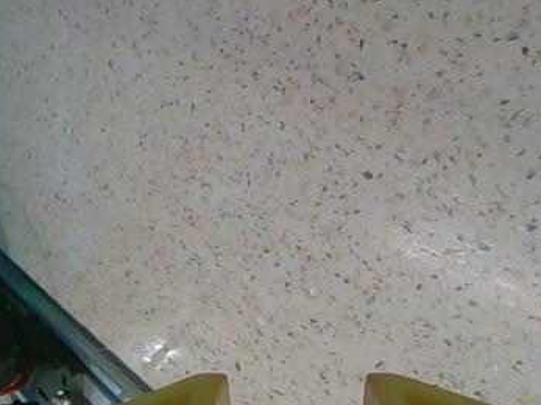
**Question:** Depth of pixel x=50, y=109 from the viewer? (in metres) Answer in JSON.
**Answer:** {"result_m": 0.398}

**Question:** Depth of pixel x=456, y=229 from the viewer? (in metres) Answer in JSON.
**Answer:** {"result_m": 0.205}

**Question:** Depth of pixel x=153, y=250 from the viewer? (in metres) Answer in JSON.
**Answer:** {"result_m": 0.346}

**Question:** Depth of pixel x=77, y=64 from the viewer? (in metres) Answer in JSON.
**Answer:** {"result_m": 0.361}

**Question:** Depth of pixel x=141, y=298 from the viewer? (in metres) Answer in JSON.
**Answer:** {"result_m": 0.368}

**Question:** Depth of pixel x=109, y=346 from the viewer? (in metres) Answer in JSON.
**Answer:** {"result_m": 0.411}

